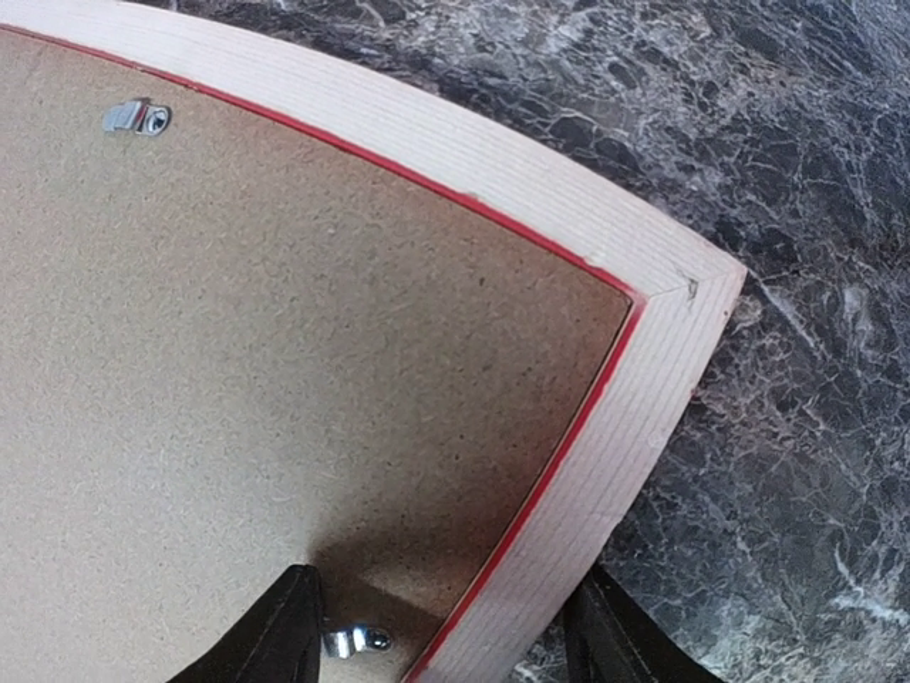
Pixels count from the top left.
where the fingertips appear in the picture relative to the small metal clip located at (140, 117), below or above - below
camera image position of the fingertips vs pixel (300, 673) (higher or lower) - higher
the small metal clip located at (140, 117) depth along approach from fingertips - 5.6 cm
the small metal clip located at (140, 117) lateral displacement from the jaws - 8.1 cm left
